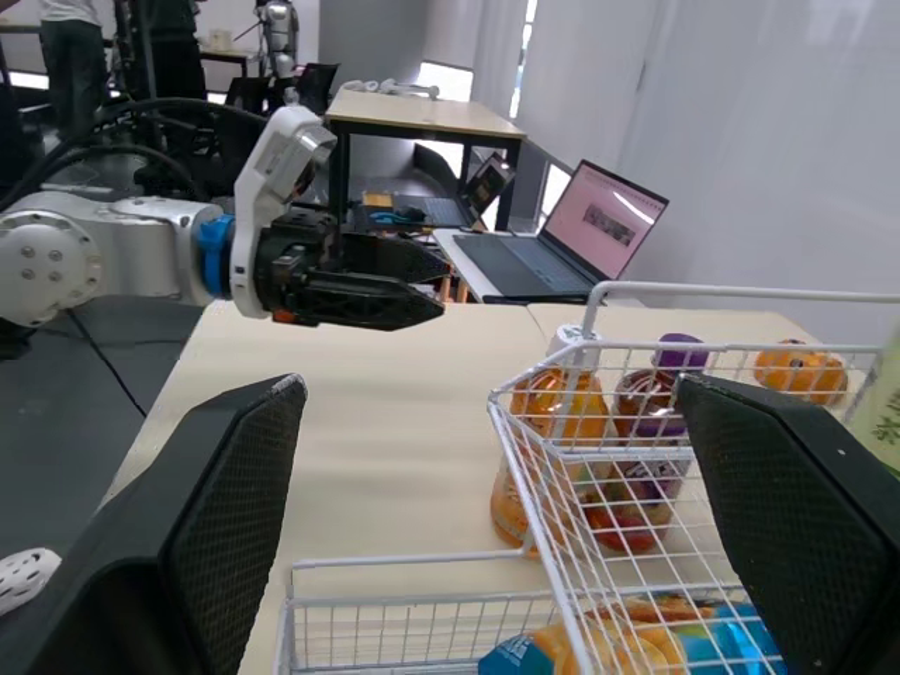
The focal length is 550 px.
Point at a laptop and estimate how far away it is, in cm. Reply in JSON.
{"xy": [605, 214], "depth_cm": 114.3}
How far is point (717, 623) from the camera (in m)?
0.221
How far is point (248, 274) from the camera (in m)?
0.295
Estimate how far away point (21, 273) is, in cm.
27.9
